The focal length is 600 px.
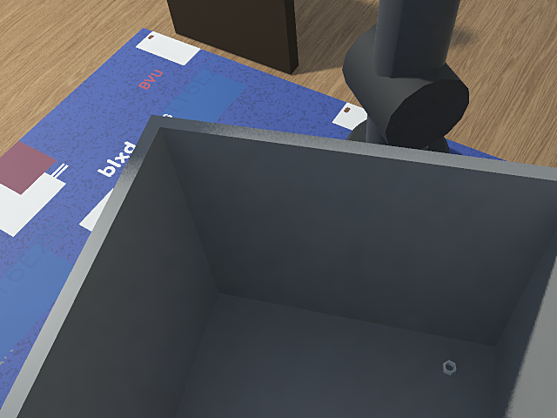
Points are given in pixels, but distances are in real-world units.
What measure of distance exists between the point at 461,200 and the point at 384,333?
19.1 cm

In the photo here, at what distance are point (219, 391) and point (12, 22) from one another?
186.1 cm

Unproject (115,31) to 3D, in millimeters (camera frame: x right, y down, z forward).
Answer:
(-516, -560, 1898)

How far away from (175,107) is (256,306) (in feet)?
0.92

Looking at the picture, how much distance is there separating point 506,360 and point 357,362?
0.384ft

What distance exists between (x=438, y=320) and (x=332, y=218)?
0.485 ft

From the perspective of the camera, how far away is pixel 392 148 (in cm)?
34.4

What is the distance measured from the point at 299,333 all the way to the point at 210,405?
9.5 cm

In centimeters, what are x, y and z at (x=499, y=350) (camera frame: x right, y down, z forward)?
(17.4, 11.1, 47.1)

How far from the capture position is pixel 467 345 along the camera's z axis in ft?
1.63

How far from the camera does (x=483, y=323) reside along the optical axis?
1.534 feet

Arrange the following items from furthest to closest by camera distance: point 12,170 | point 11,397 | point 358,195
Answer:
point 12,170, point 358,195, point 11,397

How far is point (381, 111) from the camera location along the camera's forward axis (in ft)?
1.60

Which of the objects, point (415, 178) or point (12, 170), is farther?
point (12, 170)

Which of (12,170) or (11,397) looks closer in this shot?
(11,397)

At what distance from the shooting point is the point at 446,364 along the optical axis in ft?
1.60

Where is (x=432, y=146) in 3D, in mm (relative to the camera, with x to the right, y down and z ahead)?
(149, -60, 583)

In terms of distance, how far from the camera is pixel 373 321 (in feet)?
1.69

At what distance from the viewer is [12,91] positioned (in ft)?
5.81

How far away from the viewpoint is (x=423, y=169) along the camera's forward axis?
1.118 feet

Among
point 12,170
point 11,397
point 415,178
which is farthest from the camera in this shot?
point 12,170

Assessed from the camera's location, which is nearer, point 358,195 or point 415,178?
point 415,178

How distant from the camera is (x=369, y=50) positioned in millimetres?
504
